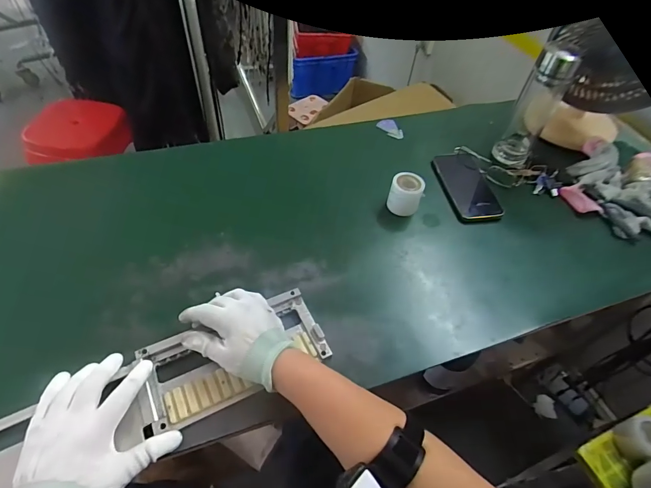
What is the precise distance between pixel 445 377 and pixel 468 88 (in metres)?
1.166

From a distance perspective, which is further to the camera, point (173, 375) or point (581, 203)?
point (581, 203)

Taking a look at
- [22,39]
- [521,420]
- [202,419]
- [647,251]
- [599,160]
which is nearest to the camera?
[202,419]

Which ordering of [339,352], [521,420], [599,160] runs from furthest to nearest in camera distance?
[521,420] → [599,160] → [339,352]

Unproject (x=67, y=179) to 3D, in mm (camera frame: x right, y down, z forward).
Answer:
(-413, -103, 610)

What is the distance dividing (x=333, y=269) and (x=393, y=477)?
26.6cm

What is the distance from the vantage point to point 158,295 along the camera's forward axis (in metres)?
0.497

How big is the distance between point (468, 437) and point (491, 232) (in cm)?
76.0

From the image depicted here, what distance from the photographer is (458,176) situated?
26.75 inches

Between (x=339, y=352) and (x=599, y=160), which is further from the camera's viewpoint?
(x=599, y=160)

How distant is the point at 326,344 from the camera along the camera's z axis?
1.512 feet

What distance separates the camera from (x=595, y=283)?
520 mm

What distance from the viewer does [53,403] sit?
37.6 cm

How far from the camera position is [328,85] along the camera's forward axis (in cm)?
224.5

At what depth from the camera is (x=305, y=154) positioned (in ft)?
2.345

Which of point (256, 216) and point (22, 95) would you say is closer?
point (256, 216)

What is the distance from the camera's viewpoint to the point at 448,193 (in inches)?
25.77

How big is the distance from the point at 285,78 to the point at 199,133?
36.5 centimetres

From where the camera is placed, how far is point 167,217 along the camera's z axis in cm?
68.0

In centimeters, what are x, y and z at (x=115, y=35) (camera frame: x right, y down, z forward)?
(-50.6, -50.2, 91.9)

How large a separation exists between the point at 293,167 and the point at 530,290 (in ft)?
1.460

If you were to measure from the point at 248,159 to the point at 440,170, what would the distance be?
0.358 metres

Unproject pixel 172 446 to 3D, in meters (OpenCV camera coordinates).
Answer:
(-0.153, 0.202, 0.380)
